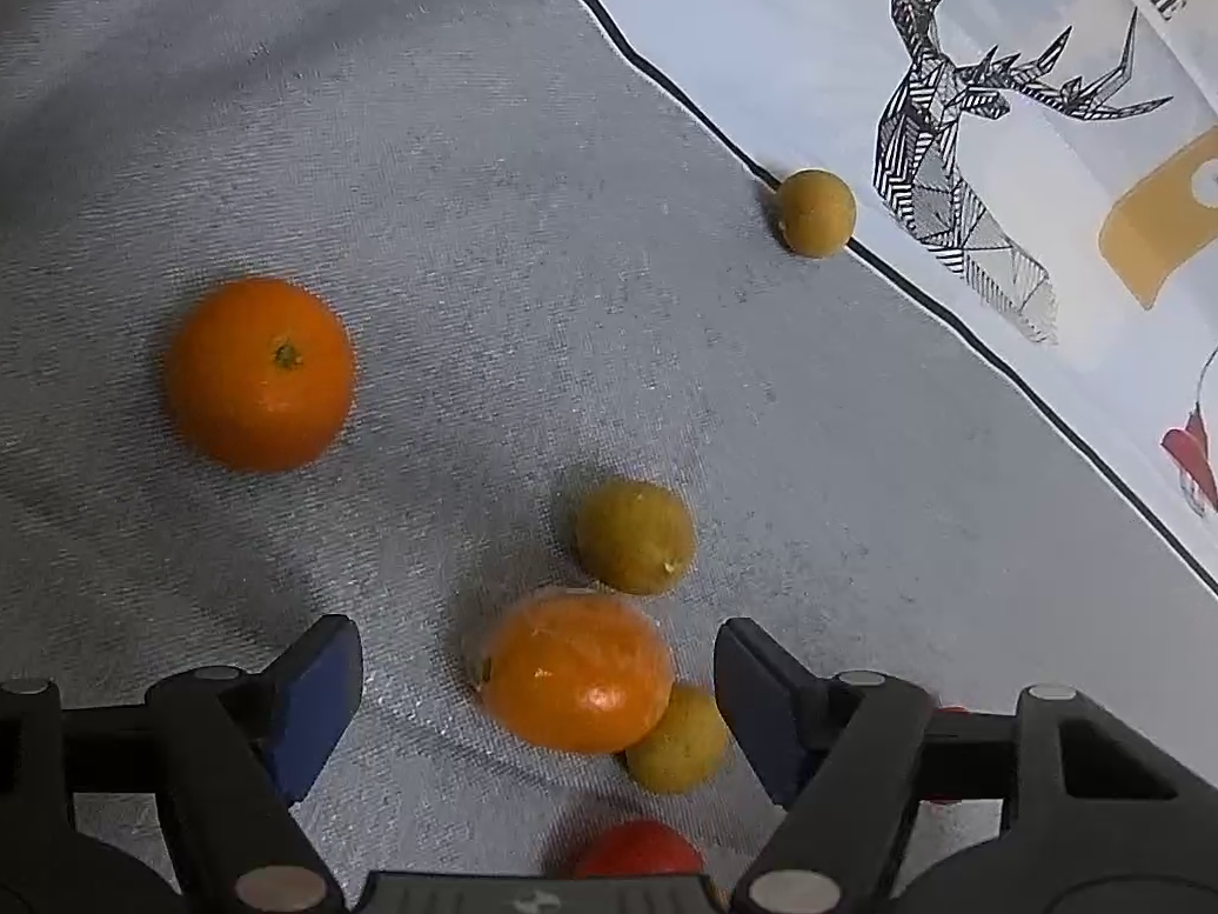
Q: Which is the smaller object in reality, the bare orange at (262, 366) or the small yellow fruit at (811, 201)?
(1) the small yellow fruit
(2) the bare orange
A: 1
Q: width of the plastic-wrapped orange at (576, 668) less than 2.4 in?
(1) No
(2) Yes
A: 2
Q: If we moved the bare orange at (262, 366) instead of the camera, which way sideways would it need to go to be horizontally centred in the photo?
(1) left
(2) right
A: 2
